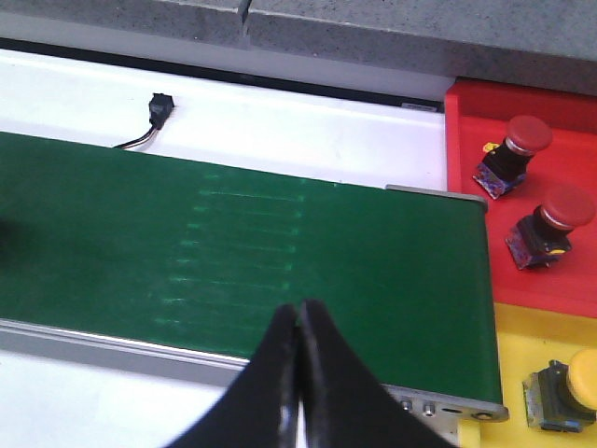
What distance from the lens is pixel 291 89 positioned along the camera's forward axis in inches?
20.75

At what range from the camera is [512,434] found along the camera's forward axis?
326mm

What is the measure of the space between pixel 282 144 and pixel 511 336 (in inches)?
10.77

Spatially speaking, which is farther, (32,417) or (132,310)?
(32,417)

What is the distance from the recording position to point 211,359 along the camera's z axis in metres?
0.28

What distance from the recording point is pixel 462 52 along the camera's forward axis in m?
0.44

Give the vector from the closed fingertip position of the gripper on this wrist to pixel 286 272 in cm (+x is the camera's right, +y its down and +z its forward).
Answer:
(-0.9, 0.8, 19.8)

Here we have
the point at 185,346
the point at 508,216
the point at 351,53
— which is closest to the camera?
the point at 185,346

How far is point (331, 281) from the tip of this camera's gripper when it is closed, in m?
0.20

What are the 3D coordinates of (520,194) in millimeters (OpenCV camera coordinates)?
(216, -18, 445)

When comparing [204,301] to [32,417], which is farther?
[32,417]

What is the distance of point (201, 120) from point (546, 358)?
0.39 meters

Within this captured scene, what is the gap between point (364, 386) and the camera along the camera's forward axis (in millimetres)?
75

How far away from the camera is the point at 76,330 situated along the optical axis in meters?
0.29

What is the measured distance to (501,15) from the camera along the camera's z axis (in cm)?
45.5

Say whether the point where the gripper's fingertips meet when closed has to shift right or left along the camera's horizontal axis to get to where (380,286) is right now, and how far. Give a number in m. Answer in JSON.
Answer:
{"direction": "right", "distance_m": 0.054}

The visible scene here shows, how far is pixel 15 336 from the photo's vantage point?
305 millimetres

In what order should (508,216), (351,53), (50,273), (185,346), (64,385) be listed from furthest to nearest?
(351,53)
(508,216)
(64,385)
(50,273)
(185,346)

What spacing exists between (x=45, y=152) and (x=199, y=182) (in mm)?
125

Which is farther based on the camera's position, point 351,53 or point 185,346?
point 351,53

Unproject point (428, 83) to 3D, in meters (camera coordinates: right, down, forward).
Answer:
(0.141, -0.137, 0.489)

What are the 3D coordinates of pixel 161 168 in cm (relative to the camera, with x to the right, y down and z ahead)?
(-10.4, -3.5, 35.9)

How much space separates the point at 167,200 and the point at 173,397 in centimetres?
14.3

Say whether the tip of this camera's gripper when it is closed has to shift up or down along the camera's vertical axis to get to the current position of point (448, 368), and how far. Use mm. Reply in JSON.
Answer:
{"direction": "down", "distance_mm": 63}

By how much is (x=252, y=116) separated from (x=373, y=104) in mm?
140

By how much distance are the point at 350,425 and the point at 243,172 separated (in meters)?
0.31

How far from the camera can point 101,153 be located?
0.36m
